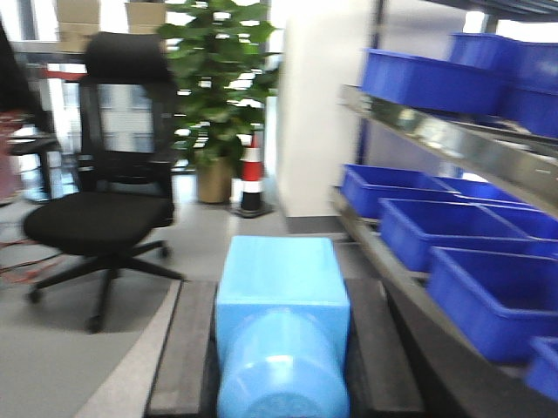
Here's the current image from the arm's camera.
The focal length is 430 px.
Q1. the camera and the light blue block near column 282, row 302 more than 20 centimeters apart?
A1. no

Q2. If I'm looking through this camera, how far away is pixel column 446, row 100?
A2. ~154.1 centimeters

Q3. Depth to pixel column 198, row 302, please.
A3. ~10.0 centimeters

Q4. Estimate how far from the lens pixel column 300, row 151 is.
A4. ~248.8 centimeters

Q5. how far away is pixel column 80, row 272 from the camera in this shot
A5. ~201.6 centimeters

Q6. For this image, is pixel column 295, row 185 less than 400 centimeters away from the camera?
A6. yes

